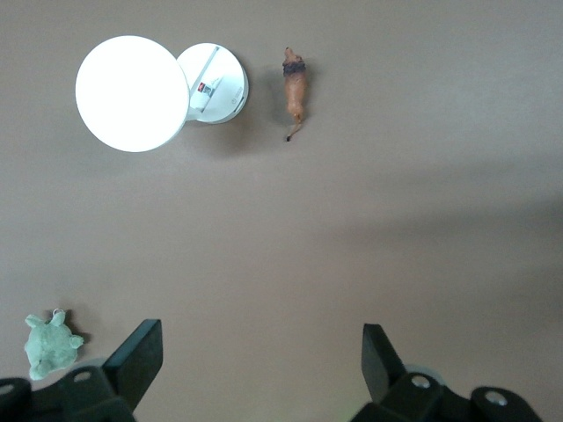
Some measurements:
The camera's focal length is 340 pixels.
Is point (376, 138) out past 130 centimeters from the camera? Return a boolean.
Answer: false
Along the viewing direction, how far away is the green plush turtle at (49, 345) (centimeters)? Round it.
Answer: about 62 centimeters
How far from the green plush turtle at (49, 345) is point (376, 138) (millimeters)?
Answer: about 691 millimeters
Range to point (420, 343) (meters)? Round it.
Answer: about 0.62 meters
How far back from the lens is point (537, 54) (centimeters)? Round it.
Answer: about 52 centimeters
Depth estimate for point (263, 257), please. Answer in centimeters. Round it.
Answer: about 61 centimeters
